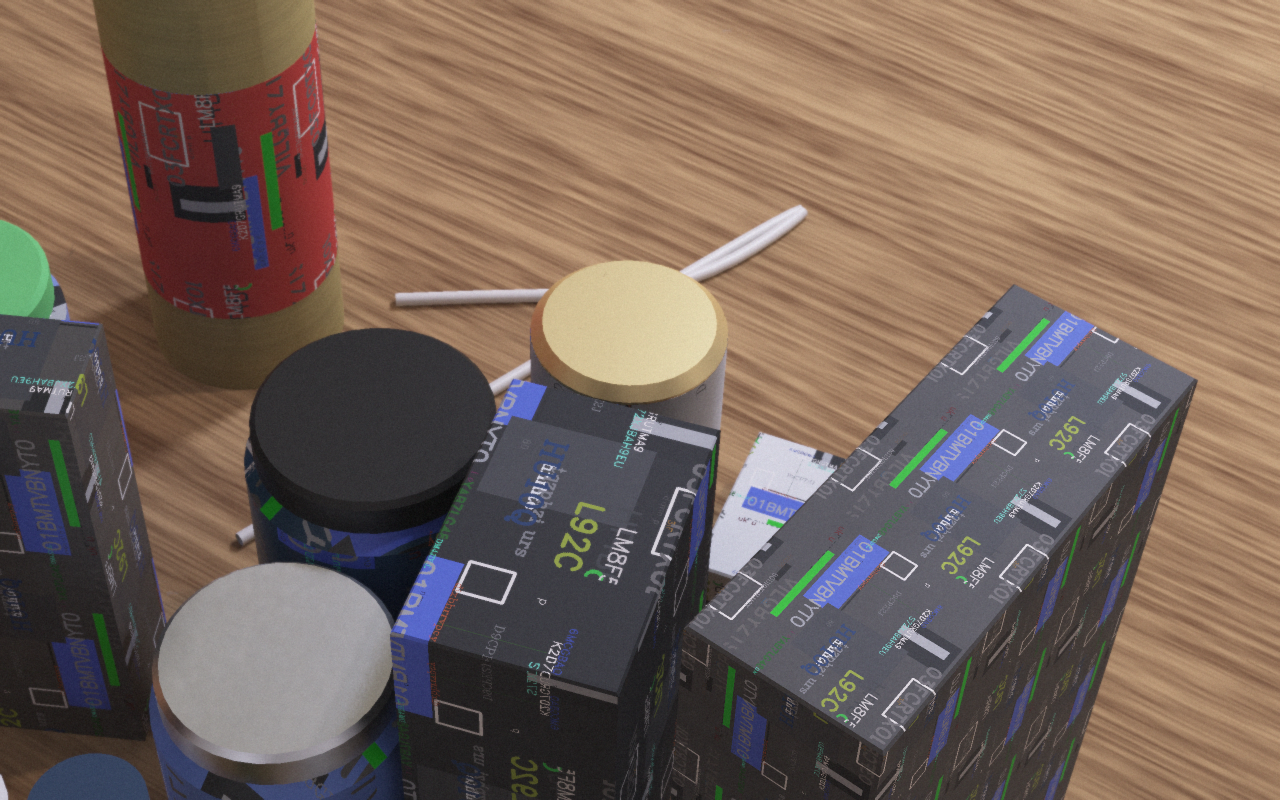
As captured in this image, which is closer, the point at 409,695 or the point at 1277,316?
the point at 409,695

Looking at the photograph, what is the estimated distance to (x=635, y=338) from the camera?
724 mm

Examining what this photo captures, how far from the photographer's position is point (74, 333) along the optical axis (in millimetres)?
655

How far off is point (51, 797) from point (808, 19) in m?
0.610

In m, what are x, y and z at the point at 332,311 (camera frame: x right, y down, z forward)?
(-0.122, -0.035, 0.872)

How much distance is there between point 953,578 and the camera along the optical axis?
1.761 feet

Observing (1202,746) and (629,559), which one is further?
(1202,746)

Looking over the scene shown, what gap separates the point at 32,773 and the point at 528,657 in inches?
9.49

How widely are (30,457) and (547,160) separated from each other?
1.206ft

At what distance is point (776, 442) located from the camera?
820 mm

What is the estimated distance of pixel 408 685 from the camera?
2.010 feet

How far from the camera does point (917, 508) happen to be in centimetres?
55.2

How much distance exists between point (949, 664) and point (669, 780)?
23.2cm

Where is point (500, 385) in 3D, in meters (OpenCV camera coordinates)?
(-0.055, -0.006, 0.868)

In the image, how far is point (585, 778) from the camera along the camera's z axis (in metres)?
0.619

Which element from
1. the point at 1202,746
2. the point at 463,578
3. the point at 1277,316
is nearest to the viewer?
the point at 463,578

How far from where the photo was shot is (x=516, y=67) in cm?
100.8

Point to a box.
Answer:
[557,606]
